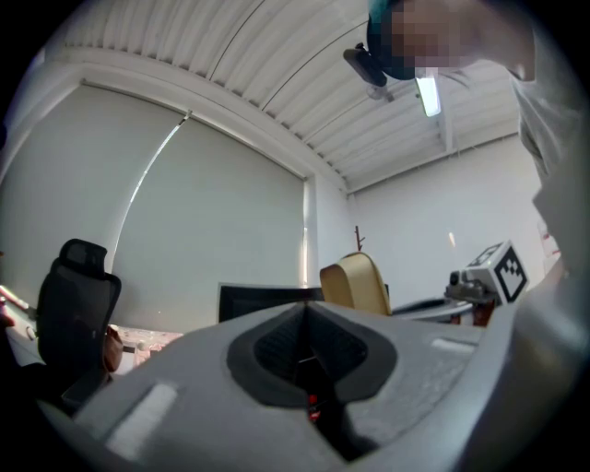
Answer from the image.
Find the distance between point (x=195, y=172) and the camera. Round it. 1.0 m
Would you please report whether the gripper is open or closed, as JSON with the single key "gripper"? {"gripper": "open"}
camera distance: the spot at pixel (x=355, y=284) less than point (x=352, y=176)? Yes
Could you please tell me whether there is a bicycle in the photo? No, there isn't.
What's the z-distance of point (x=290, y=192) from the camera? Round it. 1.8 m
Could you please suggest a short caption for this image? Wide-angle gripper view of a white room
What is the depth value of point (x=407, y=280)? Round it. 1.7 m
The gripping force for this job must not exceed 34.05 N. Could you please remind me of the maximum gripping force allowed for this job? The maximum gripping force allowed is 34.05 N.
